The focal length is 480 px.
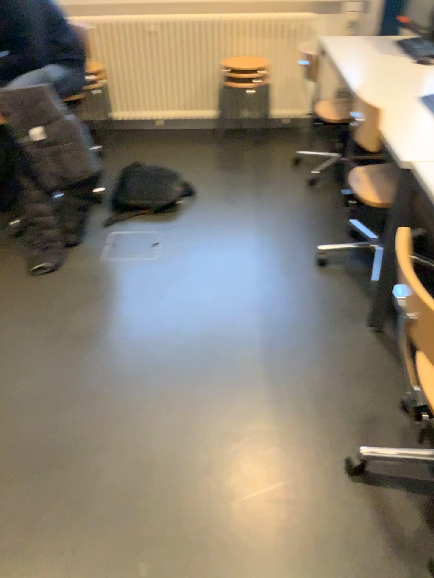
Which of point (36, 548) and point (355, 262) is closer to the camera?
point (36, 548)

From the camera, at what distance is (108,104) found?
3.91 meters

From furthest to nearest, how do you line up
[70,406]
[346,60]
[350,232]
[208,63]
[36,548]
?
[208,63]
[346,60]
[350,232]
[70,406]
[36,548]

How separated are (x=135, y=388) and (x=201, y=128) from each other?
2.74m

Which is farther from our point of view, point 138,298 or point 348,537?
point 138,298

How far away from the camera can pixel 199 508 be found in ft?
4.64

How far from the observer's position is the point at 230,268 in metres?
2.41

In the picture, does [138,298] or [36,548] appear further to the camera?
[138,298]

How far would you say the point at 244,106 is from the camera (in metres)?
3.85

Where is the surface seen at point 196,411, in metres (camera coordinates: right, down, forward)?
(-0.07, 0.45, 1.70)

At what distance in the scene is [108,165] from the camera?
12.3 ft

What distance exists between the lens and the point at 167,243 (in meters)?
2.60

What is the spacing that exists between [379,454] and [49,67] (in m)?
2.52

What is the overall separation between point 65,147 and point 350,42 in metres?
2.06

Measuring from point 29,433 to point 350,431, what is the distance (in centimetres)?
108

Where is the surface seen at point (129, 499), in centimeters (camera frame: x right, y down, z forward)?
(-26, 64, 144)

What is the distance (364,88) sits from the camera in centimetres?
264

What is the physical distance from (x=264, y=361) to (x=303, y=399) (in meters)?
0.23

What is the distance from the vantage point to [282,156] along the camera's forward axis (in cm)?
355

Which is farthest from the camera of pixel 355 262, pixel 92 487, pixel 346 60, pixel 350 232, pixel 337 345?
pixel 346 60

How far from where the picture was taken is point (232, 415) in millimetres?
1684

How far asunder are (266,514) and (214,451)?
259 mm

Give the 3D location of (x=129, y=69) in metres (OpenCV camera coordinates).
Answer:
(-0.68, -1.65, 3.75)
